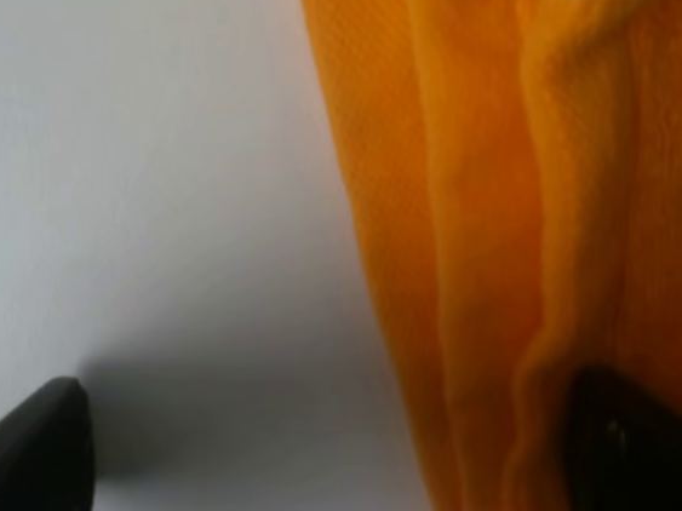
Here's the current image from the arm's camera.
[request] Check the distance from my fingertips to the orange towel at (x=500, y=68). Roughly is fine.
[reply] 0.06 metres.
